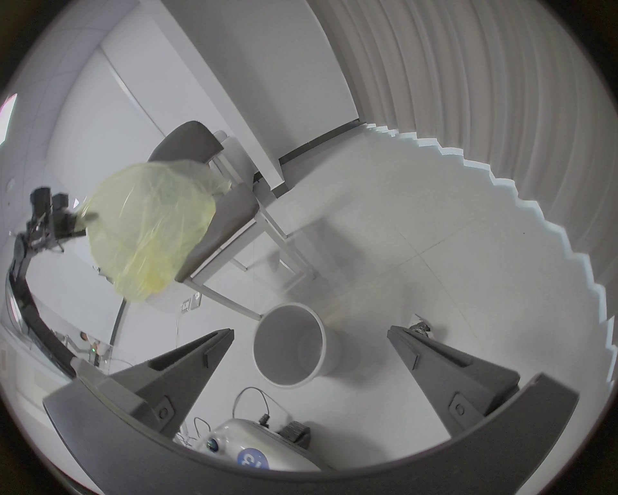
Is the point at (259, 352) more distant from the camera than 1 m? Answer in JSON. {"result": false}
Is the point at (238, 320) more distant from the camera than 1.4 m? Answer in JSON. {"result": false}
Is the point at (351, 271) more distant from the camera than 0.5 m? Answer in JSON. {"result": true}
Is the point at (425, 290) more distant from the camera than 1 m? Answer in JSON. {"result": false}
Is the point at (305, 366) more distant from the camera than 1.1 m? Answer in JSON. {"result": false}
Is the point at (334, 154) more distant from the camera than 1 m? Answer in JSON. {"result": true}
